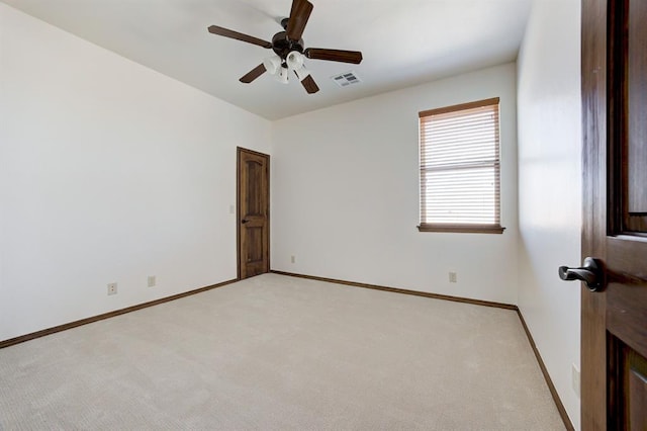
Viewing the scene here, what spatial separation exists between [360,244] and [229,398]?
106 inches

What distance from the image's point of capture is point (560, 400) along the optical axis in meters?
1.43

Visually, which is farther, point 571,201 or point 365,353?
point 365,353

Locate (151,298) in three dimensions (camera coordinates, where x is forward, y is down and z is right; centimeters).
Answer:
(317, 96, -199)

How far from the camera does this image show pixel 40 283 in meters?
2.39

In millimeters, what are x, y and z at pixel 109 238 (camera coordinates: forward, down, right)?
(2832, 235, -2205)

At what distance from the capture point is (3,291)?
2.19 meters

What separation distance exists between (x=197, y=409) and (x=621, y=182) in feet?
6.28

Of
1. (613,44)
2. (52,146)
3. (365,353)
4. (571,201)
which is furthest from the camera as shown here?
(52,146)

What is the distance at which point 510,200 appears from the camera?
9.73ft

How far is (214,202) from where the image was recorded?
155 inches

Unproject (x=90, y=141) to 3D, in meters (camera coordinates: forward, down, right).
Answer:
(2.70, -0.73, -2.29)

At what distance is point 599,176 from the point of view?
58 centimetres

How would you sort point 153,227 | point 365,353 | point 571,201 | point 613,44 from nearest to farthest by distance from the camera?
point 613,44 → point 571,201 → point 365,353 → point 153,227

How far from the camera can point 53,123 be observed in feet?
8.08

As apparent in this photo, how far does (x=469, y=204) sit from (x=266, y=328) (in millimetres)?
2597

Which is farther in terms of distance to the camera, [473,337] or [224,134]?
[224,134]

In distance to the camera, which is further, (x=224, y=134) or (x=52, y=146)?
(x=224, y=134)

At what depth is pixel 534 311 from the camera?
82.2 inches

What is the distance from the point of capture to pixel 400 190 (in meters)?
3.59

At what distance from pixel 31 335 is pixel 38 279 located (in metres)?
0.45

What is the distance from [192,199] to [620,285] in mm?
3901

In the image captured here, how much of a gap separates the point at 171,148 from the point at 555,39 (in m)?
3.68
